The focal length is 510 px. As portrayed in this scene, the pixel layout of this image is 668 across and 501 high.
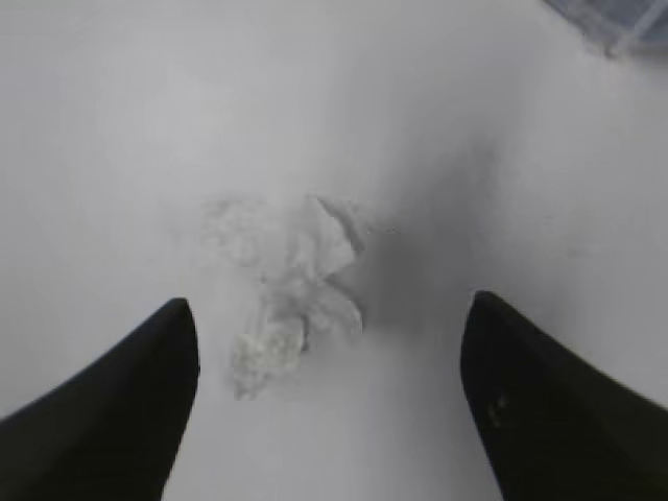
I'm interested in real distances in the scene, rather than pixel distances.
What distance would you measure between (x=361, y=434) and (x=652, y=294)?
15.7cm

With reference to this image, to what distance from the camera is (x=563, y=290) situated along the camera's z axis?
24.7 cm

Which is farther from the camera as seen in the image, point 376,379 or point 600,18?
point 376,379

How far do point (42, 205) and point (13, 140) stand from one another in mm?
29

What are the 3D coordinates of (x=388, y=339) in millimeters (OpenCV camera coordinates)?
(25, 52, 245)

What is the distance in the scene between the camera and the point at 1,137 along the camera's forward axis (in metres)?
0.218

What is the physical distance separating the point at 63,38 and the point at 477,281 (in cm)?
20.9

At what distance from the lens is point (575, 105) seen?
9.12 inches

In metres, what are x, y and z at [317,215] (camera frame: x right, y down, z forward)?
(-0.008, -0.007, 0.232)

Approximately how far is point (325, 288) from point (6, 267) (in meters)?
0.141

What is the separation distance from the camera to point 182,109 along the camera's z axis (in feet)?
0.724

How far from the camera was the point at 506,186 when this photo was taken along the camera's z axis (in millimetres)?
236

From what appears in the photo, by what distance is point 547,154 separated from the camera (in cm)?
23.5

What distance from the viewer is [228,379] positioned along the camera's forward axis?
0.243 metres

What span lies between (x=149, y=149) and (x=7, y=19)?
7.6 cm

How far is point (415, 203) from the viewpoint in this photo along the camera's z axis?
0.769 ft

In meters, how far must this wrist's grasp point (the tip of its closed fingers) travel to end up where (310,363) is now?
0.130

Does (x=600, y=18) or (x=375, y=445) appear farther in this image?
(x=375, y=445)

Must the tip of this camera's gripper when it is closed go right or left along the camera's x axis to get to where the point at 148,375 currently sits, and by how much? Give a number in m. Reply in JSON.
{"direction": "left", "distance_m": 0.032}

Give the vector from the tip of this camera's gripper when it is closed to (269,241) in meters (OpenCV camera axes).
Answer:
(-0.029, -0.021, 0.111)

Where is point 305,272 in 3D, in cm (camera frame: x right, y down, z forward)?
(-1.4, 1.9, 23.6)

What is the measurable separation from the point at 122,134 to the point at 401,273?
0.138 m

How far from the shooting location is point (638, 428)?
0.225 feet

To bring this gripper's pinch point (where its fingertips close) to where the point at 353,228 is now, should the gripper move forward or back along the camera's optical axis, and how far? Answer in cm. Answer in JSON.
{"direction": "forward", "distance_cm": 11.3}

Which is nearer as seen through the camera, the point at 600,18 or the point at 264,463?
the point at 600,18
